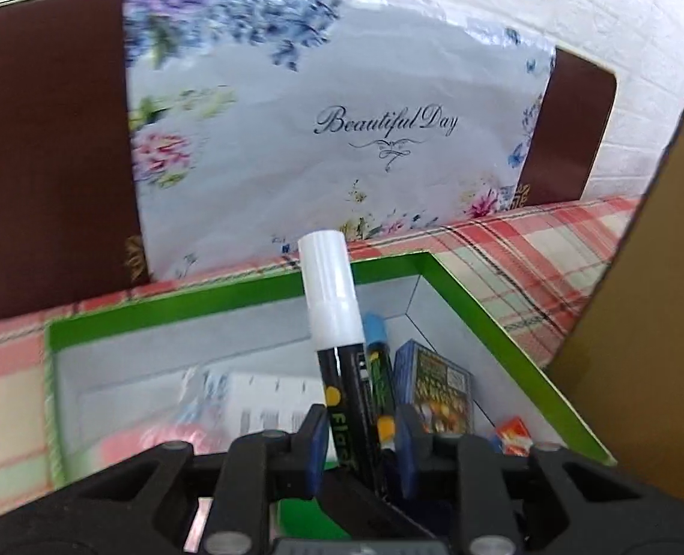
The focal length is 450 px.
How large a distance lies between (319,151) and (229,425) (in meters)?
0.252

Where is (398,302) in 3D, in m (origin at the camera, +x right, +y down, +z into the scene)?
(0.045, 0.020, 0.361)

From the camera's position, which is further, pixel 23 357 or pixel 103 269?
pixel 103 269

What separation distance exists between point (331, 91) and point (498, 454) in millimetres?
334

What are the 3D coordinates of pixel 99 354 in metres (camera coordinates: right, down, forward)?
(-0.151, 0.045, 0.246)

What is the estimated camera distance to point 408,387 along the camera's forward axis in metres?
0.271

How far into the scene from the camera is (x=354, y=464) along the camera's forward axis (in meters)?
0.130

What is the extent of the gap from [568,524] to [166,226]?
352mm

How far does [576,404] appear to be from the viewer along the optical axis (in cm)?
26.5

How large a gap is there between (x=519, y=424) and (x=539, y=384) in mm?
29

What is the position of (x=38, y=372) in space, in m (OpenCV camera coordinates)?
(-0.224, 0.065, 0.269)

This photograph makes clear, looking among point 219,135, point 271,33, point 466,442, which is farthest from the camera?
point 219,135

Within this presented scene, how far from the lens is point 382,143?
41.6cm

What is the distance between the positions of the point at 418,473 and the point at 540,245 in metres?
0.490

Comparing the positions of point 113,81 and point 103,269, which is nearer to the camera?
point 113,81

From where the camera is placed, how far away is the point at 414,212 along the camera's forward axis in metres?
0.497

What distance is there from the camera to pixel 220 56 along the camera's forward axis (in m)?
0.290

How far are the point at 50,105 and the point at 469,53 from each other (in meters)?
0.377

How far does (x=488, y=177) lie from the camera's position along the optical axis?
1.732 feet

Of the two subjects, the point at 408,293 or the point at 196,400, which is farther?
the point at 408,293

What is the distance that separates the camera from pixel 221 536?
0.061m

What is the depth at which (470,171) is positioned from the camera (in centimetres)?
50.5

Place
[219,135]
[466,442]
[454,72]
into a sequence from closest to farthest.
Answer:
[466,442], [219,135], [454,72]
